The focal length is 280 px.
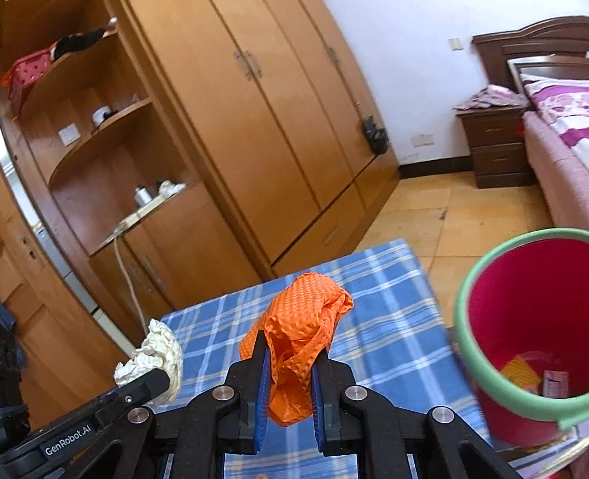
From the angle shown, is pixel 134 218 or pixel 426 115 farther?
pixel 426 115

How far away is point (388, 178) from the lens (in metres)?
1.968

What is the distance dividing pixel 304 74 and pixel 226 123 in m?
0.647

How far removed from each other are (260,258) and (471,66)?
1881 millimetres

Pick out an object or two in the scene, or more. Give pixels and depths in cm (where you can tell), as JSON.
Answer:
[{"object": "orange mesh bag", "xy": [299, 319]}, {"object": "paper wad", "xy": [158, 355], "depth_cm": 18.0}, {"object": "bin", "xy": [549, 319]}]

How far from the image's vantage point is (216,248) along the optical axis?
39.09 inches

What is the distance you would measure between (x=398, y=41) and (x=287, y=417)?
2.234 meters

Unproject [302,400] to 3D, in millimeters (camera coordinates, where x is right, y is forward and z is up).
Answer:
(3, 94, -61)

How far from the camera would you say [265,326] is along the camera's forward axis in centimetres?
10.7

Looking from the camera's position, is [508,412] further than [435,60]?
No

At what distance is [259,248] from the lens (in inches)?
41.39

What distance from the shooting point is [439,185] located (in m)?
1.834

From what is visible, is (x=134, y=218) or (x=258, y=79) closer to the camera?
(x=134, y=218)

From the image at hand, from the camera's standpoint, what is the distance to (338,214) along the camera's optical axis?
1.443m

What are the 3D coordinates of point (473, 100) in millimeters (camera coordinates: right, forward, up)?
(1138, 1379, 923)

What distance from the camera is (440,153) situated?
189.8 cm

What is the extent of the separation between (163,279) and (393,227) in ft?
4.262

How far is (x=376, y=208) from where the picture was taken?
182.2cm
